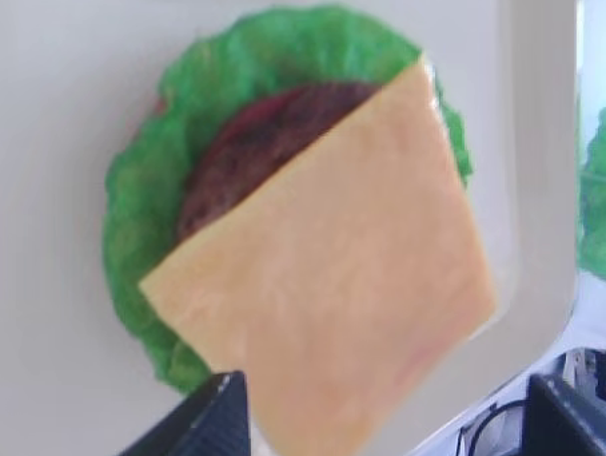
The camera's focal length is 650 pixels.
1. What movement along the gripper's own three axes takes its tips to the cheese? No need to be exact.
Left by 1 cm; up by 0 cm; forward by 5 cm
